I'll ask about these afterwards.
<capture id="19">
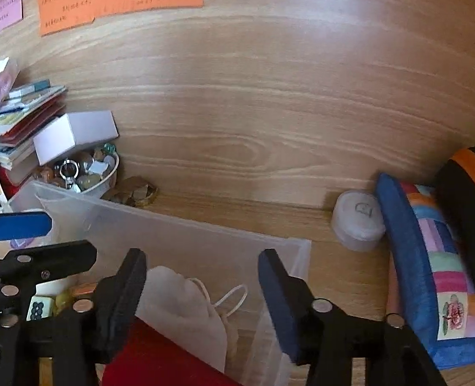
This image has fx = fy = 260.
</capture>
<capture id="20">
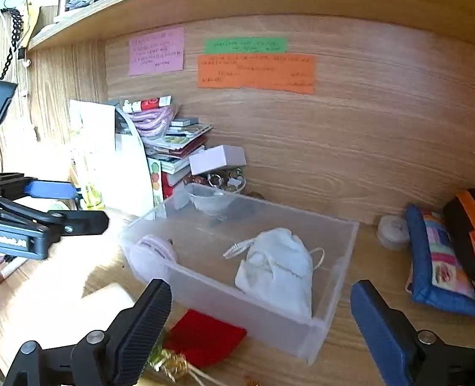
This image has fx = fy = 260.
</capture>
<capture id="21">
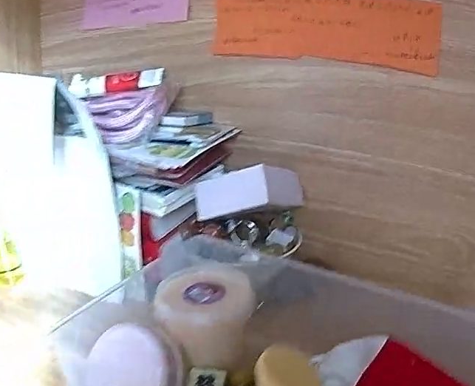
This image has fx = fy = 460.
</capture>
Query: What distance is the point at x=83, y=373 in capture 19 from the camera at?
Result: roughly 1.8 inches
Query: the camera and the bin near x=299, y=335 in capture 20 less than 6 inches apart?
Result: no
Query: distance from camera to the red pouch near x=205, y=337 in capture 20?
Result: roughly 9.5 inches
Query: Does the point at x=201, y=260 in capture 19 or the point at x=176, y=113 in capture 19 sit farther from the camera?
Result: the point at x=176, y=113 in capture 19
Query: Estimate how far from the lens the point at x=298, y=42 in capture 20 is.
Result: roughly 13.5 inches
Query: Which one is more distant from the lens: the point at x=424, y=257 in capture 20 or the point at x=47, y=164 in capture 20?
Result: the point at x=47, y=164 in capture 20
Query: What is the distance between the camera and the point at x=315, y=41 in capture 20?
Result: roughly 13.0 inches
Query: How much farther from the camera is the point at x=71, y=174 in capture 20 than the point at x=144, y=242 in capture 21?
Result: 3.3 inches
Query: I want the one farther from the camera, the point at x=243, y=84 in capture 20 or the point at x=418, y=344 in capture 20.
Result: the point at x=243, y=84 in capture 20
